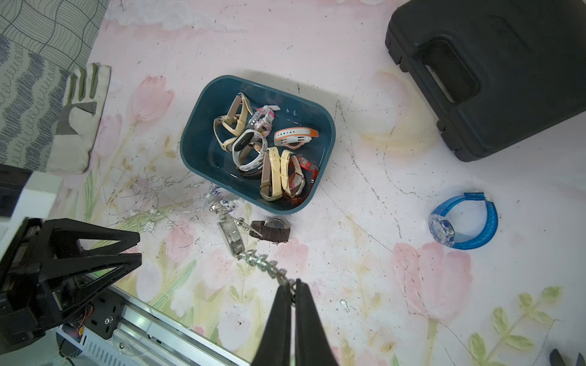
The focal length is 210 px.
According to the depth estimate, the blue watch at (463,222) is twenty-nine centimetres from the camera.
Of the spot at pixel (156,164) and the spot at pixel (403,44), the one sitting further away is the spot at pixel (156,164).
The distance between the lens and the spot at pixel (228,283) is thirty-six centimetres.
